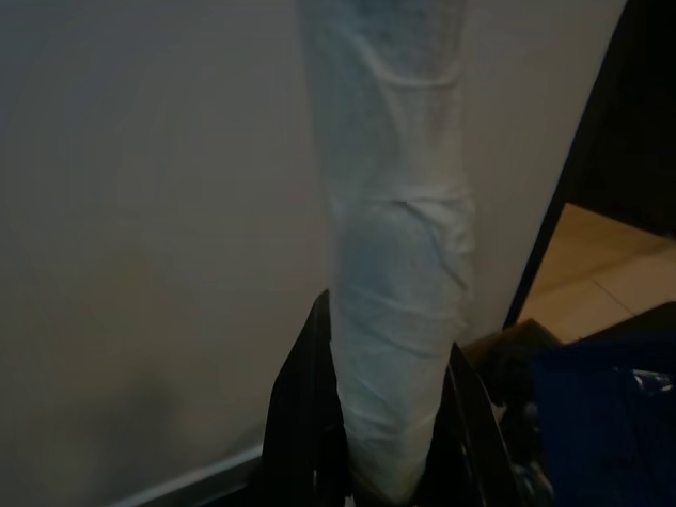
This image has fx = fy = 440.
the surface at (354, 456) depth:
6.7 cm.
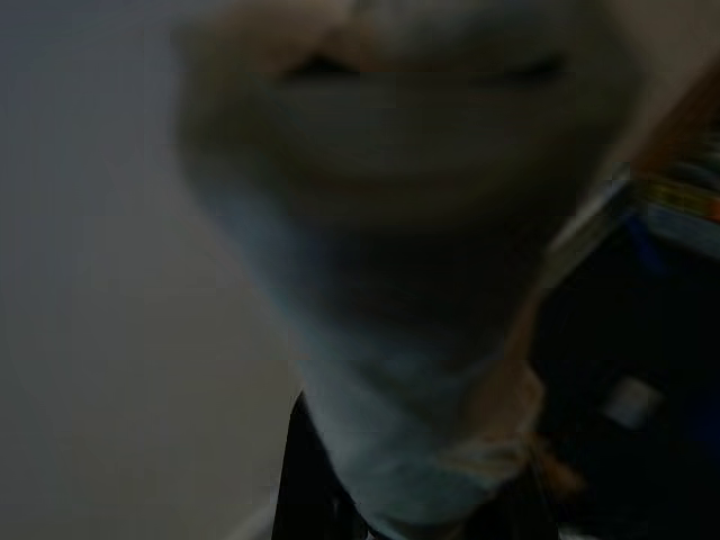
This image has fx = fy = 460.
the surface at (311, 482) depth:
6.3 cm.
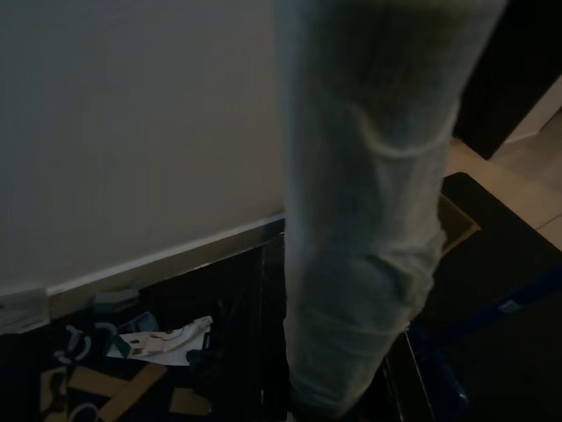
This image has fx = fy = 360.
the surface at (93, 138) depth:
45.3 cm.
